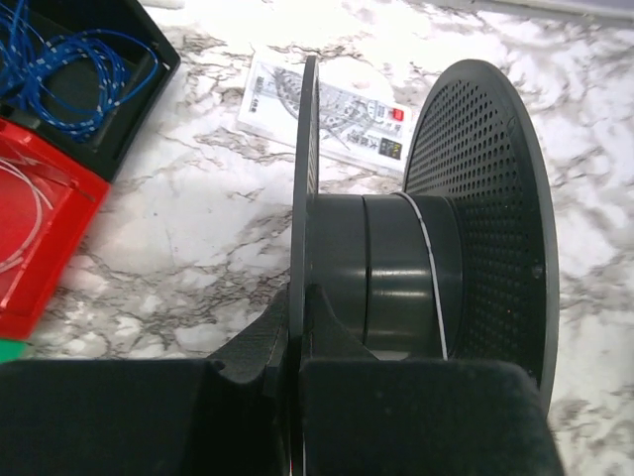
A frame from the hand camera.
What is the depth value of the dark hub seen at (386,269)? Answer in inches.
The camera is 5.9in from the dark hub seen at (386,269).
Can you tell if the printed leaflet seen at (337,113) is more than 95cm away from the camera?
Nope.
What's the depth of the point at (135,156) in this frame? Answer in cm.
Close to 32.5cm.
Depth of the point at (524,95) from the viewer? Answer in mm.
Somewhere near 493mm.
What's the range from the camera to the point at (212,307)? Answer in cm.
Approximately 32.9cm.
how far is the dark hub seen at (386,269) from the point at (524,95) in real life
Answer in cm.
approx 46.1cm
